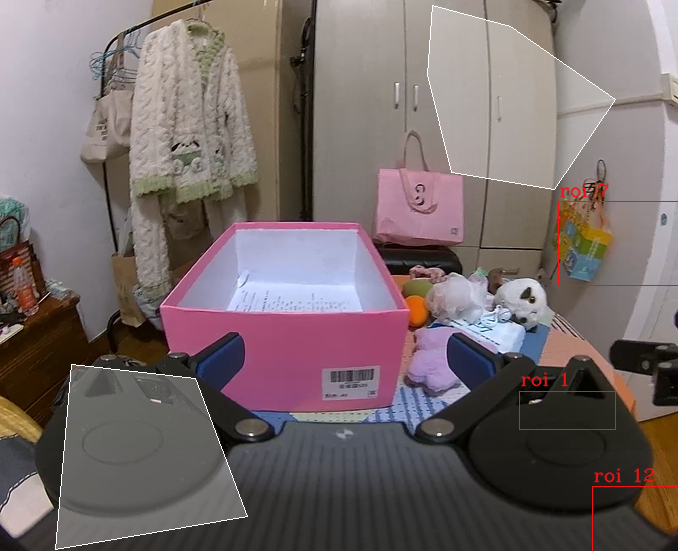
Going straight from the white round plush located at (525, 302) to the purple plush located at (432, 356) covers 17 centimeters.
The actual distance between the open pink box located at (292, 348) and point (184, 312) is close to 9 centimeters.
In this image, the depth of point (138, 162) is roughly 73 centimeters.
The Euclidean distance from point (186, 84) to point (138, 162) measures 31 centimeters.
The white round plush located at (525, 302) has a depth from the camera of 38 centimeters.
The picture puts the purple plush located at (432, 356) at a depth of 32 centimeters.
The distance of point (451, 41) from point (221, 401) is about 136 centimeters.
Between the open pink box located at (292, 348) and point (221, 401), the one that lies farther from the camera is the open pink box located at (292, 348).
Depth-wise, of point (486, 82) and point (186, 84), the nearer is point (186, 84).
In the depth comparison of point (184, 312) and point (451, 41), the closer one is point (184, 312).
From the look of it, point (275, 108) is 119 centimeters from the camera.
